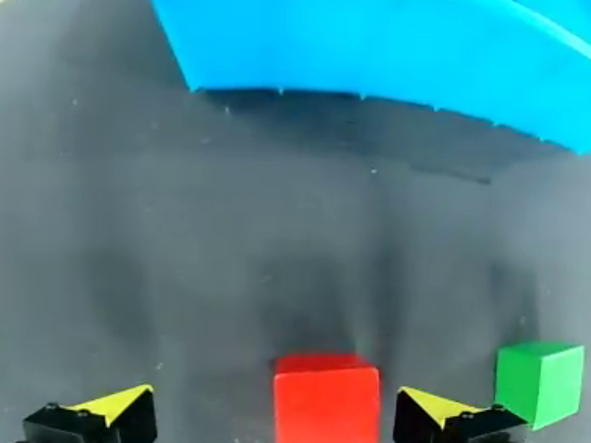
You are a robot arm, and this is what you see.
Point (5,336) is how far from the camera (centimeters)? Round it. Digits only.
10
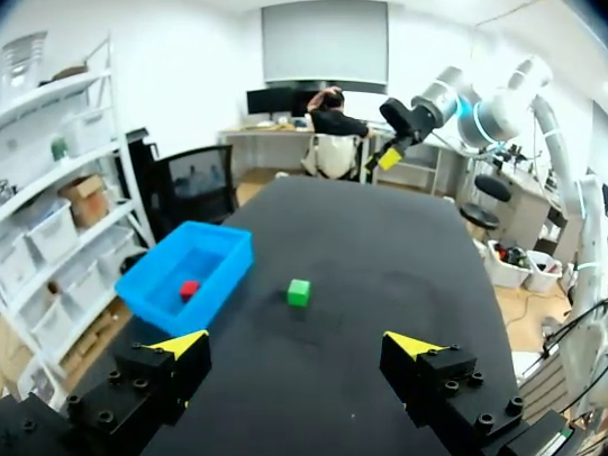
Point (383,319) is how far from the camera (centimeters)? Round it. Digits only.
35
